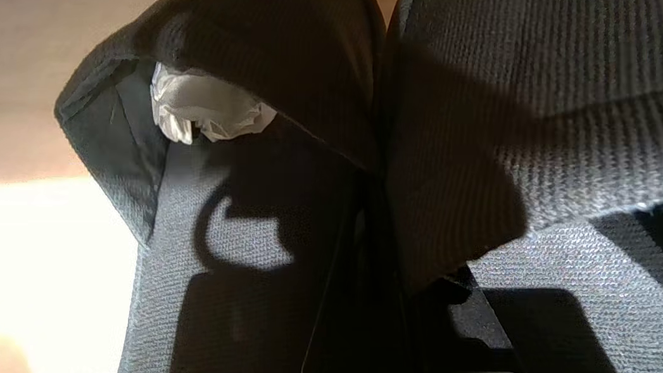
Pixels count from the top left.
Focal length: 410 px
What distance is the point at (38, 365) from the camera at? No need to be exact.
43 cm
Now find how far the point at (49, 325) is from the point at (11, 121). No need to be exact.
20 cm
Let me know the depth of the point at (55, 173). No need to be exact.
39 cm
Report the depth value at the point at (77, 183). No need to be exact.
40 cm
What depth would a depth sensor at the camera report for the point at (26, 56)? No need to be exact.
38 cm
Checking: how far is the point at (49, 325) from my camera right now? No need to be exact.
42 cm
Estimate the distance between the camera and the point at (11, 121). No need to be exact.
38 cm
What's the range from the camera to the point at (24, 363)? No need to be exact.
43 cm
